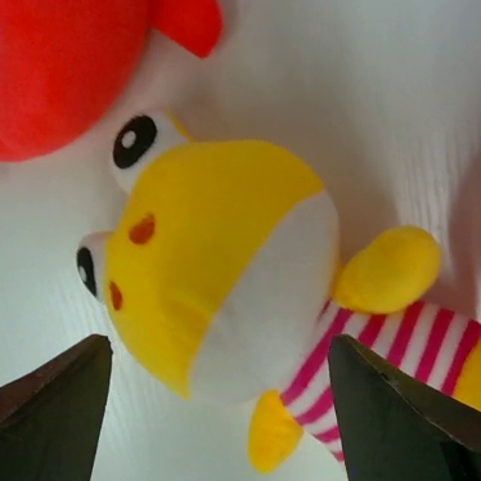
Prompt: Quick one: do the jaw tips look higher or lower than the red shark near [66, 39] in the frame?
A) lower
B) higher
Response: A

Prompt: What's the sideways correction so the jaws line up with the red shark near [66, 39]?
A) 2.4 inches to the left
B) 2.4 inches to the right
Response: A

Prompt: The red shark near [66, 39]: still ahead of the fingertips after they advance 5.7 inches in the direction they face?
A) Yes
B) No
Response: B

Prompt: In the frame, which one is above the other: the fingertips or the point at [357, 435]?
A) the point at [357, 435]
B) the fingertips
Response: B

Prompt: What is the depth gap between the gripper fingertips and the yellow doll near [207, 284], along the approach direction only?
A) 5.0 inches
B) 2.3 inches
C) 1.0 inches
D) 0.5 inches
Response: C

